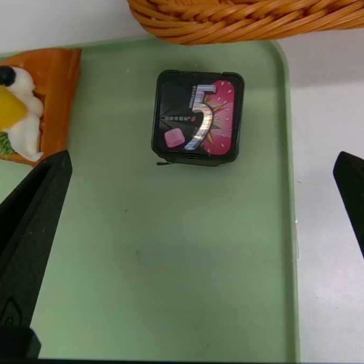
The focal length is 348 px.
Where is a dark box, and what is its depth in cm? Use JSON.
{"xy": [198, 118], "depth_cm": 16.3}
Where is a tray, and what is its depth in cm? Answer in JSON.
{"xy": [147, 251], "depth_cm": 25.7}
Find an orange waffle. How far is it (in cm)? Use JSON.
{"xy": [9, 110], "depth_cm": 21.3}
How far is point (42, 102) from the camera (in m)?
0.229
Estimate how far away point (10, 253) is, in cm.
8.1
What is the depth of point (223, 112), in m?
0.161
